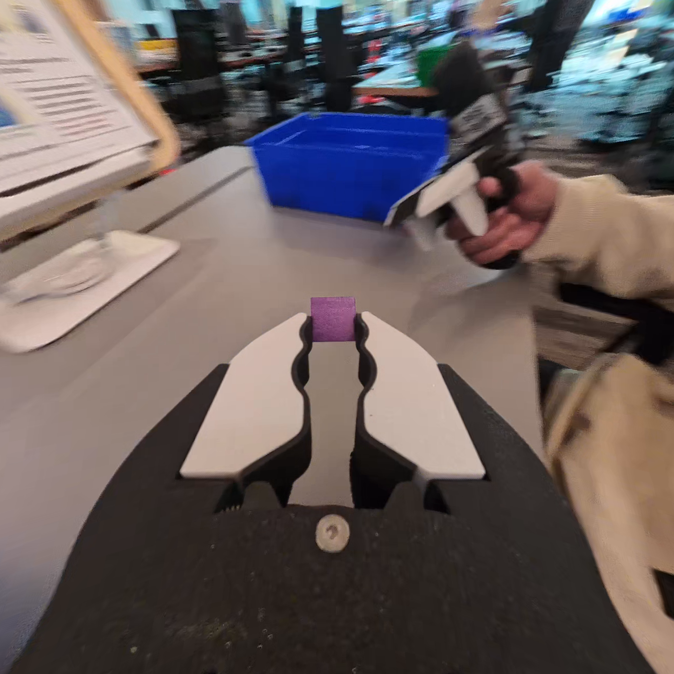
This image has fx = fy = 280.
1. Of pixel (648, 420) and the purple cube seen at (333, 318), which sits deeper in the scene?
Pixel (648, 420)
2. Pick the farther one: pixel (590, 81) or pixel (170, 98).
Pixel (590, 81)
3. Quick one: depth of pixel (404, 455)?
About 6.6 centimeters
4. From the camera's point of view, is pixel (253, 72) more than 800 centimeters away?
No
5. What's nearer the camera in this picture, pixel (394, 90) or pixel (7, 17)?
Pixel (7, 17)
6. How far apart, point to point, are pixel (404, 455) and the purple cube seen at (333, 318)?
About 7.4 centimeters
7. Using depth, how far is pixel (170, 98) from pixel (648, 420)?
About 346.0 centimeters
